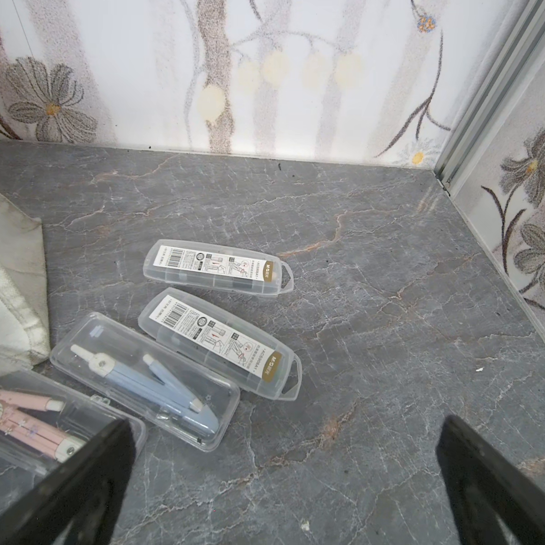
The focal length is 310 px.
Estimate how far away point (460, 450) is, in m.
0.084
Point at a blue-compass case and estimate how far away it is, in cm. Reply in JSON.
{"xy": [145, 379], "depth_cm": 23.4}
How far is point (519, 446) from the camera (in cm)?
25.3
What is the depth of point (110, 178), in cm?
38.0
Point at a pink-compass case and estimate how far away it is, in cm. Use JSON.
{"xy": [27, 414], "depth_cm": 20.4}
